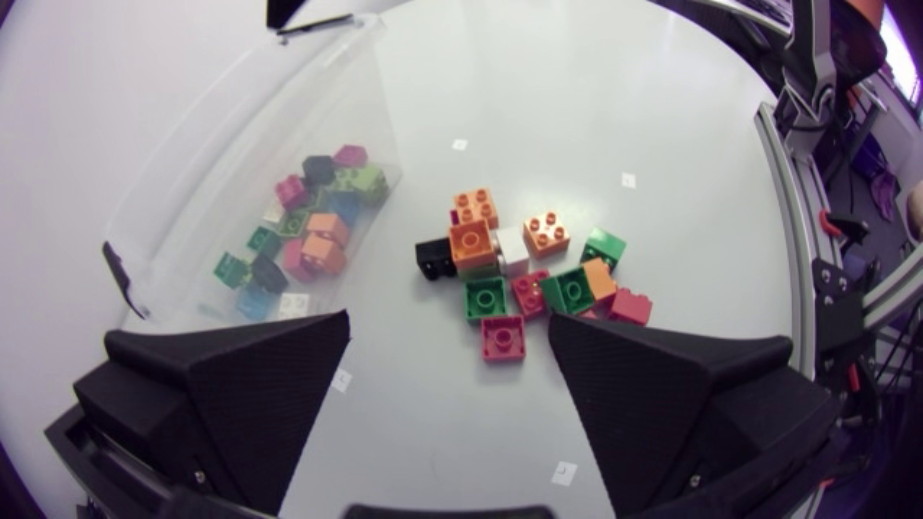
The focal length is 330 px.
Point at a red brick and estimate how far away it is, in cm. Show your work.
Location: (504, 342)
Opposite edges: (482, 340), (524, 337)
Size in pixels = √((524 - 482)² + (340 - 337)²) = 42 px
Real size ≈ 3.2 cm
Depth = focal length × real size / size in pixels = 330 × 3.2 / 42 = 25.1 cm
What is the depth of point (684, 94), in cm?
36.3
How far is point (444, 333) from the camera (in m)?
0.263
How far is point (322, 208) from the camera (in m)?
0.247
